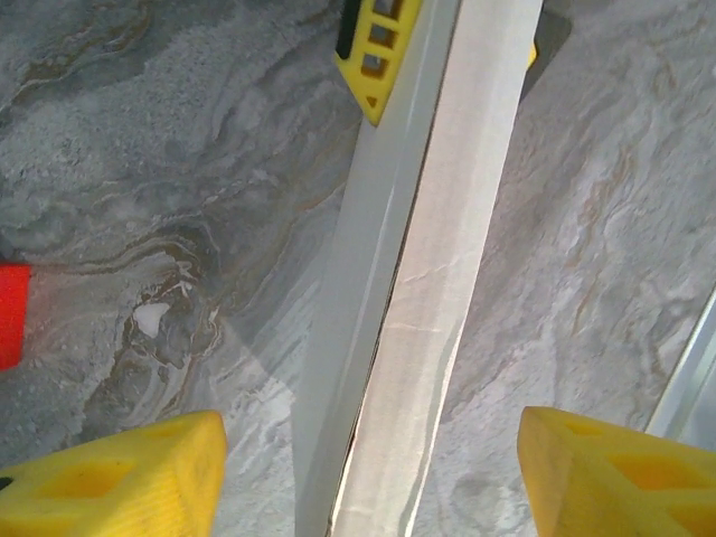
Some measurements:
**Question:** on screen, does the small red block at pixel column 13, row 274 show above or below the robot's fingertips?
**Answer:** Above

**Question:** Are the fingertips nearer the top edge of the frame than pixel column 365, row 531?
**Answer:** Yes

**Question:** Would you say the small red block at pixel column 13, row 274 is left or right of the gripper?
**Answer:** Left

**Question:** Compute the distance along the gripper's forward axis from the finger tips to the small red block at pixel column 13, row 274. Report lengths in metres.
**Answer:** 0.145 metres

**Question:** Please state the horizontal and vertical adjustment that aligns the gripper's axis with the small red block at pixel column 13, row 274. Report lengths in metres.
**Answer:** 0.197 metres to the left and 0.035 metres down

